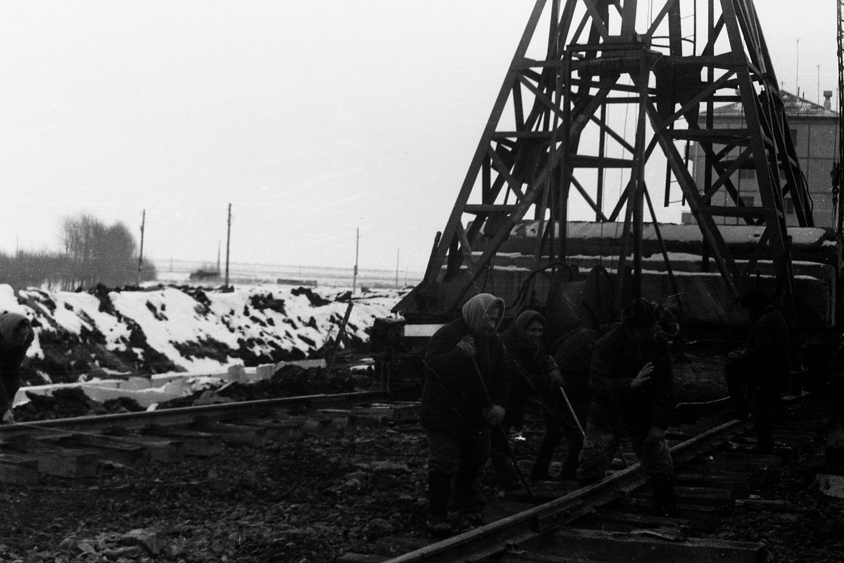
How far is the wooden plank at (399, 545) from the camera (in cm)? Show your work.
Endpoints: (375, 542), (433, 542)
Physical size: about 34.7 cm
Size in the image = 433 - 375 = 58 px
Focal length: about 980 px
Distance = focal length * physical size / size in the image = 980 * 34.7 / 58 = 586.3 cm
